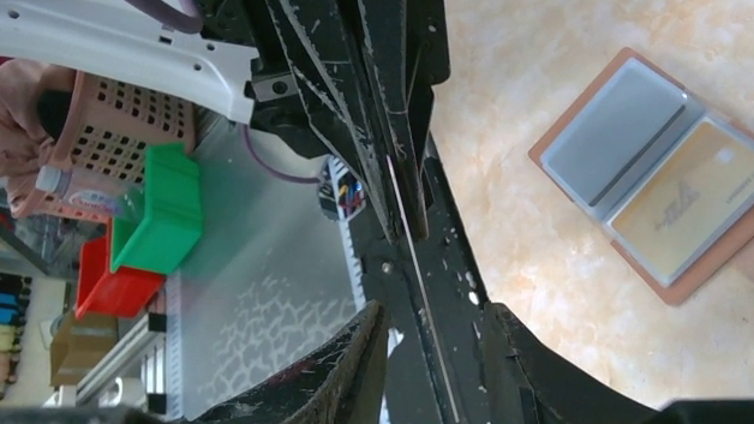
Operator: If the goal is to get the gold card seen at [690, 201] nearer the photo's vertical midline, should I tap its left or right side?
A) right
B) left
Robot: A) right
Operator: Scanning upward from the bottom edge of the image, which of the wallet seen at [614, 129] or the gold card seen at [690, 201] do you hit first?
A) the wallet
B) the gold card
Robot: B) the gold card
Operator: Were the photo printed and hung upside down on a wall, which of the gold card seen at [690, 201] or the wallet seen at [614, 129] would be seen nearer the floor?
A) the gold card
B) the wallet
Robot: B) the wallet
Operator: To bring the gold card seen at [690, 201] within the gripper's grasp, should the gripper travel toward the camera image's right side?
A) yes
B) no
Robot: A) yes
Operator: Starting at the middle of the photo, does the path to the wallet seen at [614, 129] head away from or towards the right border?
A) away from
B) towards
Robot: B) towards
